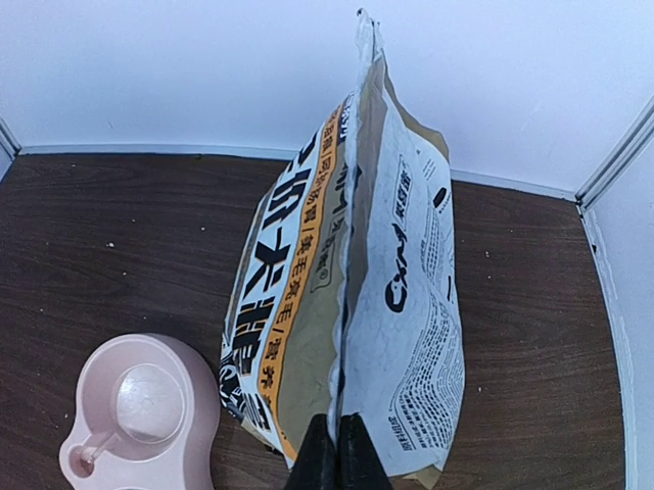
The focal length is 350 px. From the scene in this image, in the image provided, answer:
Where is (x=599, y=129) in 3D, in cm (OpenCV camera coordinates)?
(43.3, -18.4, 42.4)

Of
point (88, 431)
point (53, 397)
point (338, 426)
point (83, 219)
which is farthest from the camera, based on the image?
point (83, 219)

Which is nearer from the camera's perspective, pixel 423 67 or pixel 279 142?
pixel 423 67

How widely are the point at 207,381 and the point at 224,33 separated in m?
0.411

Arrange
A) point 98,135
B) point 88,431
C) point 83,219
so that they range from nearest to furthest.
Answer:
point 88,431, point 83,219, point 98,135

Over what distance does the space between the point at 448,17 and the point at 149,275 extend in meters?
0.485

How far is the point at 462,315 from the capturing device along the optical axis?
1.320 ft

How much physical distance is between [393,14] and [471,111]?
182mm

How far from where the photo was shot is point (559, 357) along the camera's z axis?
37.7 cm

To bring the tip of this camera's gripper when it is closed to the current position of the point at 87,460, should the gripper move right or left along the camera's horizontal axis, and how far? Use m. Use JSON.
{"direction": "left", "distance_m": 0.248}

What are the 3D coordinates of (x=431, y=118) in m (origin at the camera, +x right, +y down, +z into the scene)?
(0.144, -0.179, 0.465)

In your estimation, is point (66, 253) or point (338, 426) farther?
point (66, 253)

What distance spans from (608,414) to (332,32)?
62.9cm

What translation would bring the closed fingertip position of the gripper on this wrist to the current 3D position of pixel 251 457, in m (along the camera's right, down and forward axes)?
(-0.084, 0.167, 0.211)

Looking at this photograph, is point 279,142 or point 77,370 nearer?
point 77,370

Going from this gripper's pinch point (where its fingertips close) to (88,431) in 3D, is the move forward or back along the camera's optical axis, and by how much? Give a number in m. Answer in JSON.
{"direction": "forward", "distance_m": 0.158}

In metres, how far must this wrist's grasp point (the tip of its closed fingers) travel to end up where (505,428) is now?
0.351

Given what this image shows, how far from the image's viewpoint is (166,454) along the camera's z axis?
25.2 cm

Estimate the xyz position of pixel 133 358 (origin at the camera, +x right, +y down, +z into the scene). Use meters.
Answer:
(-0.216, 0.126, 0.319)

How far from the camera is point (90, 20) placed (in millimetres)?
329

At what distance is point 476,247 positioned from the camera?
456 mm

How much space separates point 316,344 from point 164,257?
377 millimetres

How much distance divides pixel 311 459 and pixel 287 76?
1.480 ft

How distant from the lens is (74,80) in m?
0.406

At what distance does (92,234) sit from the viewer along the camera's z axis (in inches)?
16.51

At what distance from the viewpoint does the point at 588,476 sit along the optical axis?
11.42 inches

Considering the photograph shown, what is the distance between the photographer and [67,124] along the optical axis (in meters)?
0.479
